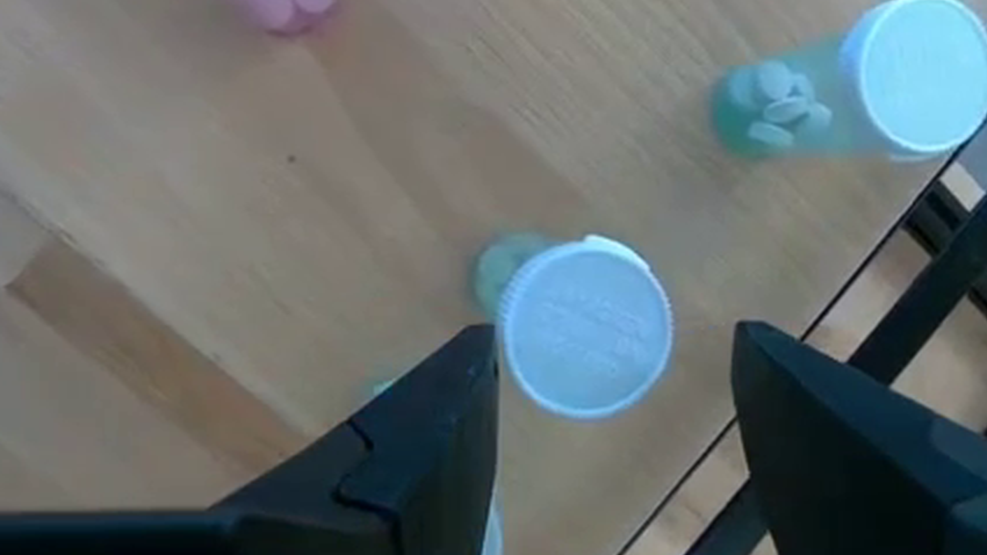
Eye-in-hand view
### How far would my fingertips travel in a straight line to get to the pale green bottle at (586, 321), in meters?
0.008 m

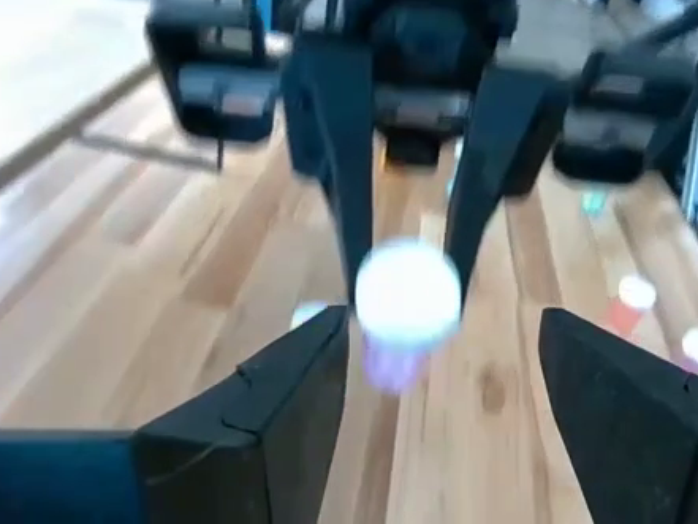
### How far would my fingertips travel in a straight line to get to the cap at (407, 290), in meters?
0.017 m

